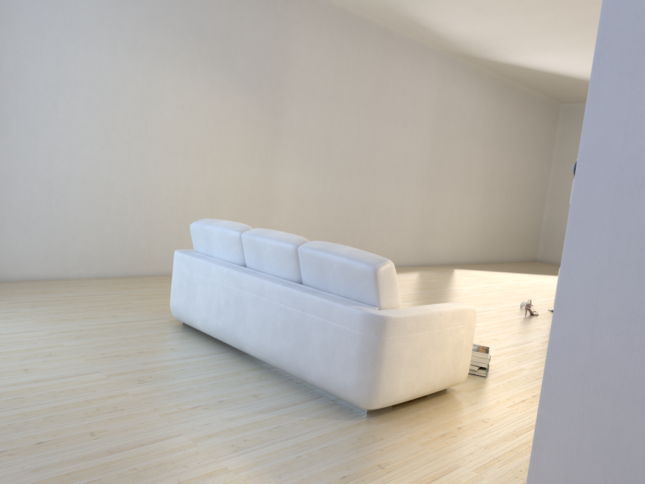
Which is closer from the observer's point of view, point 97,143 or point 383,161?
point 97,143

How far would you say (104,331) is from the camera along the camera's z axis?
3927 millimetres

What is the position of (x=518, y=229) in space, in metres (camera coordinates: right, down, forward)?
(4.21, -0.26, 11.99)

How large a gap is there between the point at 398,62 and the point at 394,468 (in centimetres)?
707

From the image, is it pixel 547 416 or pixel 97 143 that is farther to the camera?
pixel 97 143

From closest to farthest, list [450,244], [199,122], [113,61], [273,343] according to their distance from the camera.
[273,343] < [113,61] < [199,122] < [450,244]

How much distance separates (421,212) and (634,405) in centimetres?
753

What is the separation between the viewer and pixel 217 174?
6489 mm

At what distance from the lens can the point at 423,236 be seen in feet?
31.4

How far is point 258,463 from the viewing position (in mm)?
2358

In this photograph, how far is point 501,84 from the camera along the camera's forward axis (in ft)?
34.7

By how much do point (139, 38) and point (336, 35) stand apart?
111 inches

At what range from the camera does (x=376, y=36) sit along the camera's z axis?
801 cm

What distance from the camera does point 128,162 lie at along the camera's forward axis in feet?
18.8

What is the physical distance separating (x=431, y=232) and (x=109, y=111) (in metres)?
5.92

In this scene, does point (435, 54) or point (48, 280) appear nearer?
point (48, 280)

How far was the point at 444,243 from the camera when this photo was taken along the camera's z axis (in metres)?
10.1

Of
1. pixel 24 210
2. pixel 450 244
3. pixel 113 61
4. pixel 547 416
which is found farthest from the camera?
pixel 450 244

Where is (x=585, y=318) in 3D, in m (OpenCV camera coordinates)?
(0.99, 0.29, 2.11)

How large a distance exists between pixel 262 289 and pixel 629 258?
2.09m

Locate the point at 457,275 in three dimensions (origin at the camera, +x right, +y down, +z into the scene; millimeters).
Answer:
(2155, 537, 8907)

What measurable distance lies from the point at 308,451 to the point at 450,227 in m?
8.03

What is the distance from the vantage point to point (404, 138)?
8.80 metres
